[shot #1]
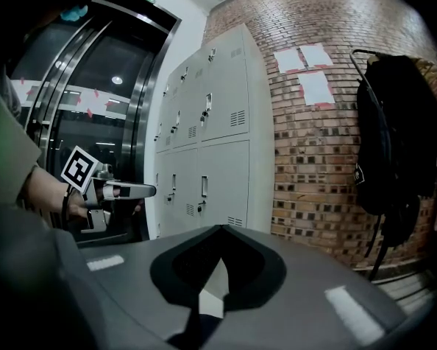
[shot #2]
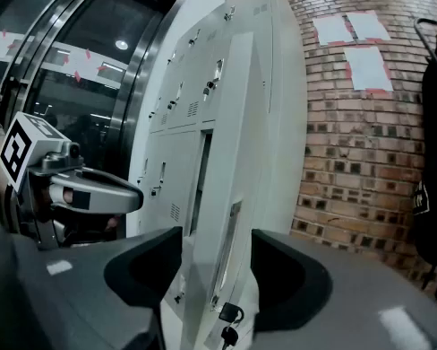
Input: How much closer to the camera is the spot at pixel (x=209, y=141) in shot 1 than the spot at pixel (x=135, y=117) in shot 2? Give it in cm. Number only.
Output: 29.6
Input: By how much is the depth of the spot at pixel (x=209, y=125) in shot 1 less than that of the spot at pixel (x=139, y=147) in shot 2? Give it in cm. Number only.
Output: 34.7
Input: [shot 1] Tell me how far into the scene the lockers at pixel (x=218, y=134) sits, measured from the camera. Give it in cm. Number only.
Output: 49.3
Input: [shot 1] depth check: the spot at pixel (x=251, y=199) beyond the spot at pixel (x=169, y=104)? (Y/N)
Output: N.
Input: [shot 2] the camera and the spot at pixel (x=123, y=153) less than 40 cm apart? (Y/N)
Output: N.
